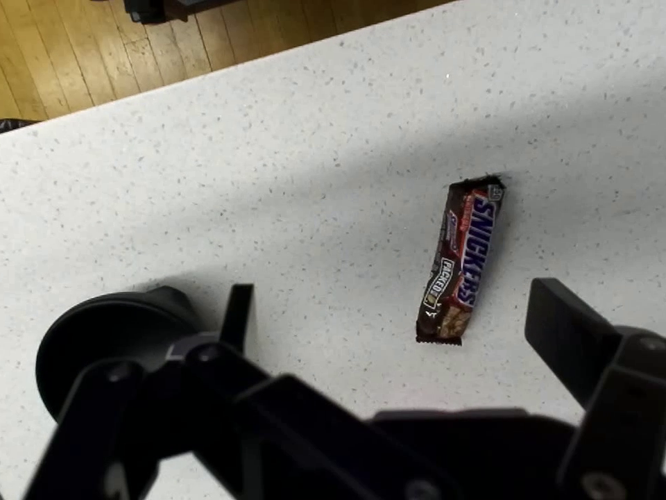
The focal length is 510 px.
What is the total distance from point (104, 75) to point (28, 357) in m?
0.939

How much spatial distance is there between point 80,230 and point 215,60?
35.01 inches

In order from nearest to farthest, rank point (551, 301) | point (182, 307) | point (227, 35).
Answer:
point (551, 301)
point (182, 307)
point (227, 35)

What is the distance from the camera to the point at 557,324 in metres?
0.146

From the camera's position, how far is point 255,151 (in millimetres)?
337

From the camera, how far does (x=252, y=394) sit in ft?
0.304

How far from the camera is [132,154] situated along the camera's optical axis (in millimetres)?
334

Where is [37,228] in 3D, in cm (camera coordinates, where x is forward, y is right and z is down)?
(34.9, -21.2, -1.6)

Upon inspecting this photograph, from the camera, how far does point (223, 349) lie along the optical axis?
11.4 cm

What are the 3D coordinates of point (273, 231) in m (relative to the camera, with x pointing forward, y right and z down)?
(0.356, -0.042, -0.013)

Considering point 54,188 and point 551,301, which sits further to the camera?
point 54,188

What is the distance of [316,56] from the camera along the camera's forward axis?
1.044 feet

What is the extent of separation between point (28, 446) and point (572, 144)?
481 mm

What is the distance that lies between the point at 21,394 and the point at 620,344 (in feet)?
1.416

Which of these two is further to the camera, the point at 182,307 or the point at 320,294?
the point at 320,294

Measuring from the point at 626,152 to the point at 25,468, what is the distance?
52.7 centimetres

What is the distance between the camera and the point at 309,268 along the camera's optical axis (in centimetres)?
36.7

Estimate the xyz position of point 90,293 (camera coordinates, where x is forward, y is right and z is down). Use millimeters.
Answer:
(367, -181, 33)

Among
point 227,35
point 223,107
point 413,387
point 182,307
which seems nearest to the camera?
point 223,107

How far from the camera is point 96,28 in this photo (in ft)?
3.608

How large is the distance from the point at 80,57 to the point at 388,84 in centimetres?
105.5

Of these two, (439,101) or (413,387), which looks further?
(413,387)

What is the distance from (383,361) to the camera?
0.395 metres
